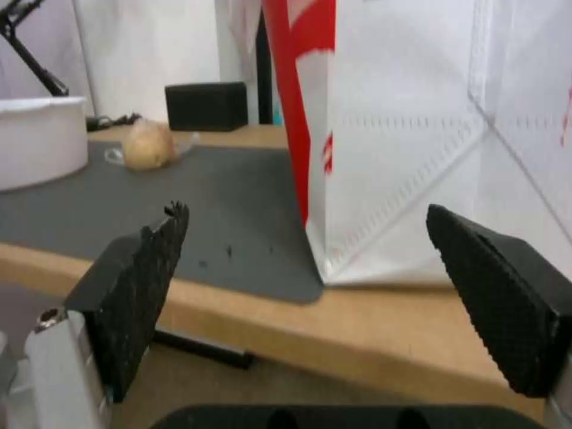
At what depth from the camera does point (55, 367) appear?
62mm

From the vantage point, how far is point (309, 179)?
232 millimetres

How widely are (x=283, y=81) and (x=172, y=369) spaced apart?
4.066 feet

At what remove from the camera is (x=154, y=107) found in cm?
102.8

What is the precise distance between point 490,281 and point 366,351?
3.84 inches

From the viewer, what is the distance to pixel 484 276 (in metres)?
0.092

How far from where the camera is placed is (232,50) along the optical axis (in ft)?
3.234

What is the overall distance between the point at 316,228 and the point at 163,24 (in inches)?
36.95

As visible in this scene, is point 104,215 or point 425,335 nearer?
point 425,335

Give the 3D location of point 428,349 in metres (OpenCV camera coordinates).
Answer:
(0.084, 0.060, 0.172)

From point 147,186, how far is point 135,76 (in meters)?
0.723

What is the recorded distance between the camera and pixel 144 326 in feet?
0.294

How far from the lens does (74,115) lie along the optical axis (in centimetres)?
50.0

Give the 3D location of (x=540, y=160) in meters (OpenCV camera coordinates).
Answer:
(0.156, -0.025, 0.180)

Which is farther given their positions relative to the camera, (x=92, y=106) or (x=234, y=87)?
(x=92, y=106)

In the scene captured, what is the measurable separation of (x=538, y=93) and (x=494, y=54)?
0.031m

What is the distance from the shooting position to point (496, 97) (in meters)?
0.177

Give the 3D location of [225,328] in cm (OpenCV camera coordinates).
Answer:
(-4.3, 6.1, 20.7)

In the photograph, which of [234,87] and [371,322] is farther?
[234,87]

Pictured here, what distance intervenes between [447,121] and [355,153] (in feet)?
0.193

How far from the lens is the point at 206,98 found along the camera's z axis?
2.606 ft

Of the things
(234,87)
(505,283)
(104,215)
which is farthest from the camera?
(234,87)

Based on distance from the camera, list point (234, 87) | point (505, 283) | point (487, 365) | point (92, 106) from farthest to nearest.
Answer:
1. point (92, 106)
2. point (234, 87)
3. point (487, 365)
4. point (505, 283)
